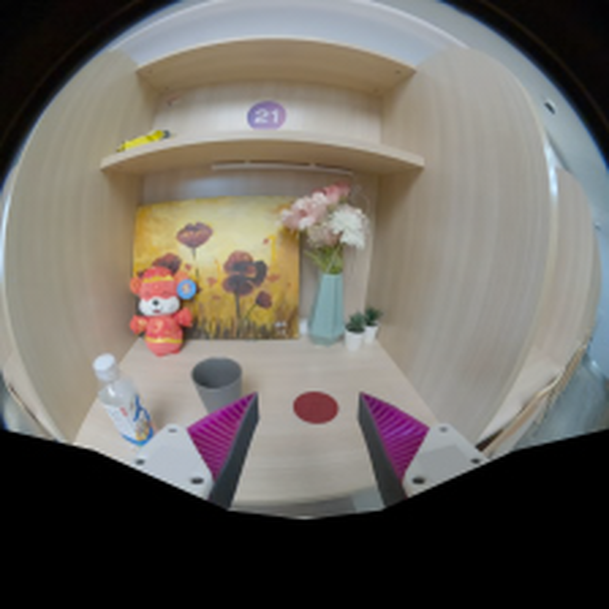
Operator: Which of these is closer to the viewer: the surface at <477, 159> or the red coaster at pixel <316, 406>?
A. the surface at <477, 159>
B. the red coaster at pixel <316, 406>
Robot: A
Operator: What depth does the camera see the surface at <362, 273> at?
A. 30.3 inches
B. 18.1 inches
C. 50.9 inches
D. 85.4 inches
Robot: A
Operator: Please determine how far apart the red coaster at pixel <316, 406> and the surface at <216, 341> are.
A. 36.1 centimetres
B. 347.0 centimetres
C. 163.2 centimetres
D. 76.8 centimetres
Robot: A
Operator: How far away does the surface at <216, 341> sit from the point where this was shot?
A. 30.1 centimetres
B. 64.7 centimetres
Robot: B
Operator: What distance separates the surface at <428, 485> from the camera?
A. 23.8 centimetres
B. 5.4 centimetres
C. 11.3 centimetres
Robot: B
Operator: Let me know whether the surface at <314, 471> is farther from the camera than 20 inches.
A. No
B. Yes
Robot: A
